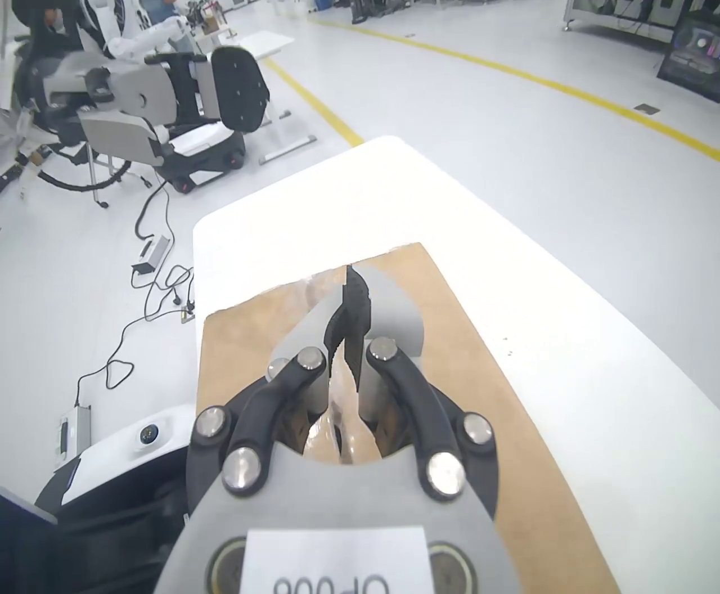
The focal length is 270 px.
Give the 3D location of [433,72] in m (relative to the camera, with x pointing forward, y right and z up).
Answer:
(2.221, 0.751, 1.875)

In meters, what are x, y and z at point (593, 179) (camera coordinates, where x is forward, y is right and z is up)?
(1.219, 1.206, 0.538)

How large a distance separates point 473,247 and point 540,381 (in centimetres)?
22.5

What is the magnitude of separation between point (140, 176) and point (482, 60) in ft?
10.295

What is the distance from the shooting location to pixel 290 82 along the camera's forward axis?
2.812 meters

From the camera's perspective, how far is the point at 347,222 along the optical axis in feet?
1.852

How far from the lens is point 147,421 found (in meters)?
0.695

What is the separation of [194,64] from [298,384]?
0.243 m

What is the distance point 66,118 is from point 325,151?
194.9 cm

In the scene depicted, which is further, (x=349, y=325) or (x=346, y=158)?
(x=346, y=158)

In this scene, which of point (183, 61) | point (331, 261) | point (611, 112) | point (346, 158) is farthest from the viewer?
point (611, 112)

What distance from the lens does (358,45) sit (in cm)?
305.4

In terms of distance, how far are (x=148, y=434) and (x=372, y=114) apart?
2290mm

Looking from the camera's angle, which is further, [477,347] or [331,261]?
[331,261]

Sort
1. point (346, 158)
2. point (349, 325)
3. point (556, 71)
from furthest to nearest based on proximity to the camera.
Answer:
point (556, 71) > point (346, 158) > point (349, 325)

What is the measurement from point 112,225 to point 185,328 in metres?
1.420

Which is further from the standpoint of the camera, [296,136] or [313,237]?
[296,136]

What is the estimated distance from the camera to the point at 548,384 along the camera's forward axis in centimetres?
30.8

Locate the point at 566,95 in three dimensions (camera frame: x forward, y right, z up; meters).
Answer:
(1.643, 1.474, 1.303)

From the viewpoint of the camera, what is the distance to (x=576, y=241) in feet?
3.508

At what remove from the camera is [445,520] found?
5.1 cm

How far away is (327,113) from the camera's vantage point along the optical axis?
2.200 metres

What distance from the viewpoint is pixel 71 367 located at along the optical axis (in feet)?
4.333
